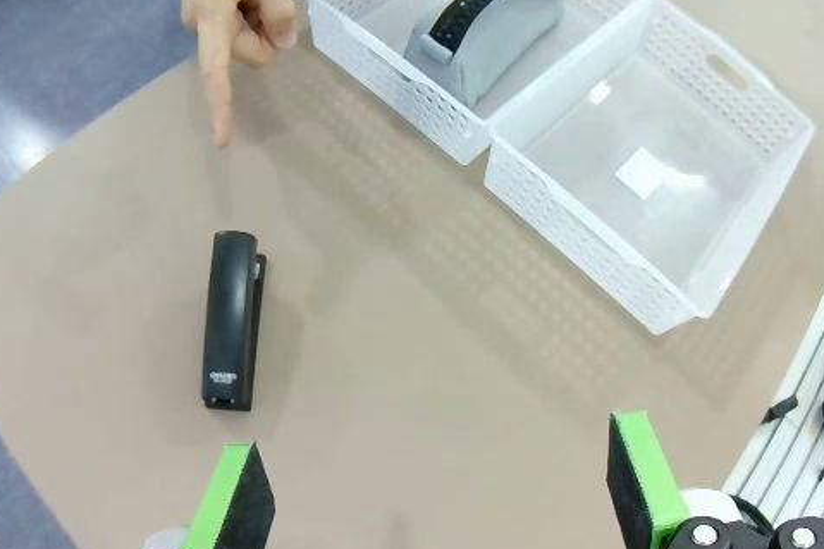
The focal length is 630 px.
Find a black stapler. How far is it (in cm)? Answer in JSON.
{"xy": [229, 320], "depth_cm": 39.7}
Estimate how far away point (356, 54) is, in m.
0.519
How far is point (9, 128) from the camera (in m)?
1.574
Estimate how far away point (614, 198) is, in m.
0.527
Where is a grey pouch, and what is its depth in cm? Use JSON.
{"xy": [501, 4], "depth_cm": 52.3}
